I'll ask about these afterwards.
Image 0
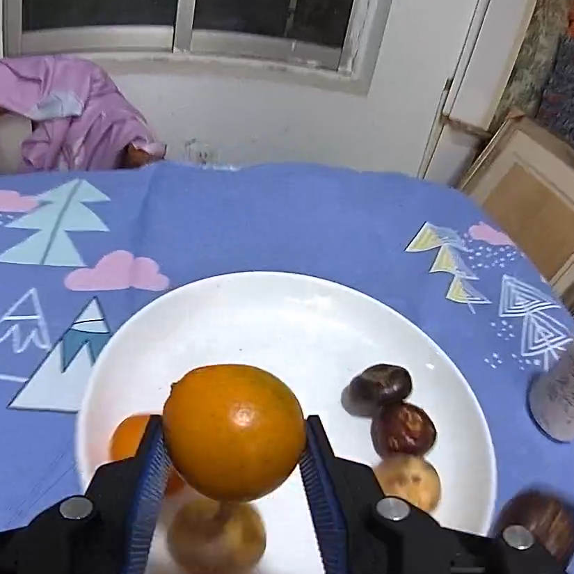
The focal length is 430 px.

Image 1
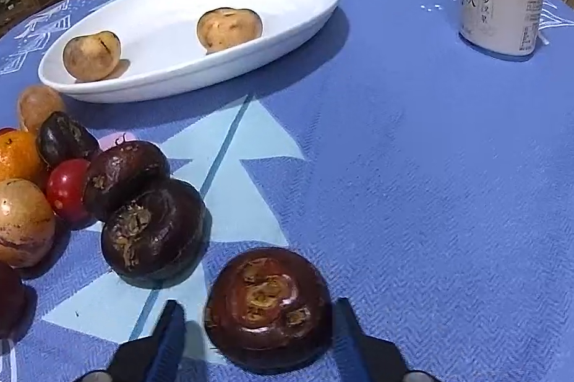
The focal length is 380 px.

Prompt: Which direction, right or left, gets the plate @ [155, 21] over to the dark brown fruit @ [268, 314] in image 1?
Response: right

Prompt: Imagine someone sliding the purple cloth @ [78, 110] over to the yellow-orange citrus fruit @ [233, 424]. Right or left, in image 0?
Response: right

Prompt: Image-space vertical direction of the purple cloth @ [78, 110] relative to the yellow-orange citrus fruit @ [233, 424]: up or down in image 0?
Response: up

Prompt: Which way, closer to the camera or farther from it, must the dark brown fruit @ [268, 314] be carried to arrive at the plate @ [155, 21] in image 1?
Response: farther

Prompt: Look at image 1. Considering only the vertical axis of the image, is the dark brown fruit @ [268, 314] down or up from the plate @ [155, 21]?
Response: down

